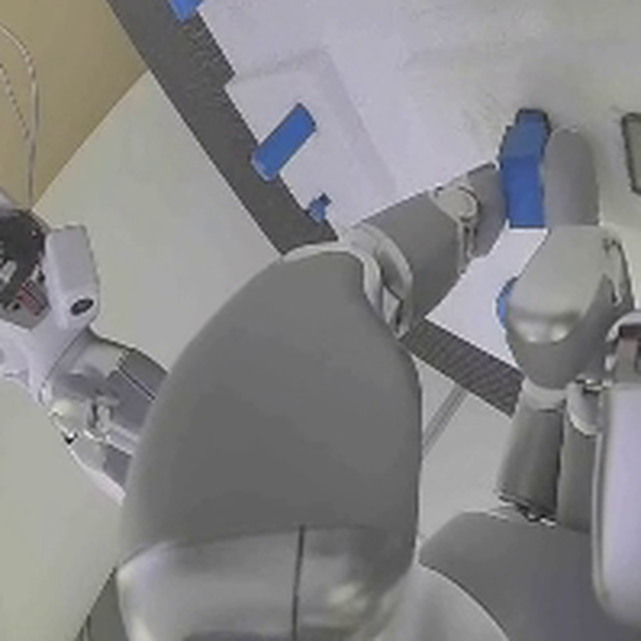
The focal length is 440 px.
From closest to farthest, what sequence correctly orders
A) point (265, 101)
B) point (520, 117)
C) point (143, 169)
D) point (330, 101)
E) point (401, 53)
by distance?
point (520, 117), point (401, 53), point (330, 101), point (265, 101), point (143, 169)

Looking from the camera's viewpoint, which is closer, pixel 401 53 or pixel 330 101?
pixel 401 53

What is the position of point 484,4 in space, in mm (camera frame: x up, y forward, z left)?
(70, 101, -41)

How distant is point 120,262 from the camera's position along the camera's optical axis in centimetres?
148.6

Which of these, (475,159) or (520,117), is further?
(475,159)

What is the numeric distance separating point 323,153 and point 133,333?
1459 millimetres

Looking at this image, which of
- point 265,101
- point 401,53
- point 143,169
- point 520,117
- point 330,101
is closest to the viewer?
point 520,117

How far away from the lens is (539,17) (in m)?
0.091

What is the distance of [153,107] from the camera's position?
4.690ft

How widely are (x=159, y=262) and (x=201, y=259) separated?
0.149 meters

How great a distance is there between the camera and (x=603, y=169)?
4.03 inches

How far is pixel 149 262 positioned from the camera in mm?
1525

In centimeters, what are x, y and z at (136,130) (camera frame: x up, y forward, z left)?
(48.3, 142.4, 64.8)

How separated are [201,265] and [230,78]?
51.56 inches

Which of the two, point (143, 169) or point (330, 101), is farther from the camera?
point (143, 169)

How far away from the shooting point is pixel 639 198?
0.099 meters

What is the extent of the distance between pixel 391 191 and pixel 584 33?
0.488 ft

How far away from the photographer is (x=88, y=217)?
141.5 cm

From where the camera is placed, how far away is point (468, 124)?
0.462 feet

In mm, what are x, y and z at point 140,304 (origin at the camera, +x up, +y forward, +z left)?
(35, 1539, 639)

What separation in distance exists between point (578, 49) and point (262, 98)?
0.703 ft

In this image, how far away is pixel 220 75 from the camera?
1.137 feet

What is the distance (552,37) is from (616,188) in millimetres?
42
